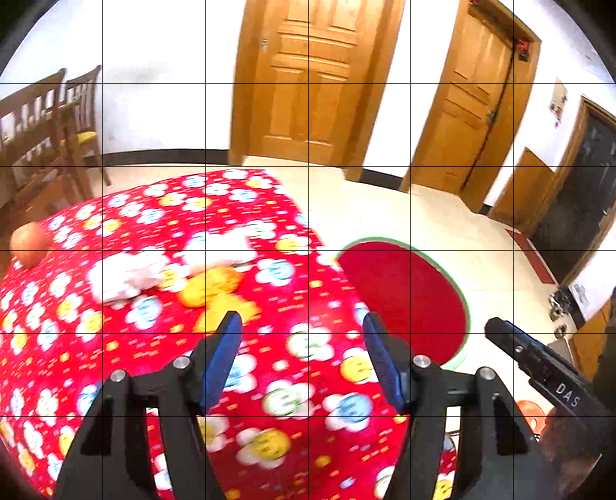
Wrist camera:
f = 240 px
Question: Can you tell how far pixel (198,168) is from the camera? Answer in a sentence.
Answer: It's about 151.2 centimetres away.

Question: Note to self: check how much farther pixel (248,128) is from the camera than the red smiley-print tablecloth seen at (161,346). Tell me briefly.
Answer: by 141.5 centimetres

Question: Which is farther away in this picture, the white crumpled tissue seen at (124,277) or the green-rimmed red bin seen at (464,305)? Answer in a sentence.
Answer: I'd go with the green-rimmed red bin.

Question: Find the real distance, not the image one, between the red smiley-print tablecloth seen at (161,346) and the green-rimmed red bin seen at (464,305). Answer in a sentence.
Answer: My estimate is 39.3 centimetres.

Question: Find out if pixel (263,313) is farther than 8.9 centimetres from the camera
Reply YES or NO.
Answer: YES

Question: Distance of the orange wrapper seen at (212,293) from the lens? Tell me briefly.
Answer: Roughly 20.0 centimetres from the viewpoint.

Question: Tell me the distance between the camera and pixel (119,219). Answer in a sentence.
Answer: It's roughly 26.9 centimetres from the lens.

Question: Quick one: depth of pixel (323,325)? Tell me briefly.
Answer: Close to 21.7 centimetres.

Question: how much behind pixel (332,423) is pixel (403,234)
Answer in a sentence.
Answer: Pixel (403,234) is 118.8 centimetres farther back.

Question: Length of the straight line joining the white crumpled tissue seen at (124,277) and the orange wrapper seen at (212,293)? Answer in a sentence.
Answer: My estimate is 8.8 centimetres.

